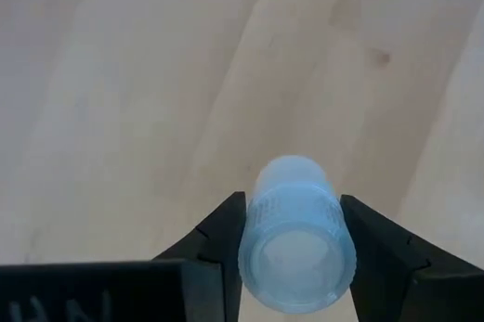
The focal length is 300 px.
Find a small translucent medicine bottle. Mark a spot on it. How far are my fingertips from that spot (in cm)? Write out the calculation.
Where the fingertips would meet: at (298, 210), depth: about 11.0 cm
Small translucent medicine bottle: at (295, 232), depth: about 7.9 cm
Forward = object depth - fingertip depth = 7.9 - 11.0 = -3.1 cm
Right of the fingertips: about -0.3 cm
Down from the fingertips: about 0.0 cm
Straight-line distance = sqrt(forward^2 + right^2 + down^2) = sqrt((-3.1)^2 + (-0.3)^2 + 0.0^2) = 3.1 cm
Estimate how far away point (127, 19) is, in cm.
18.1
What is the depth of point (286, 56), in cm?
19.4
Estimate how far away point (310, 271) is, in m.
0.080
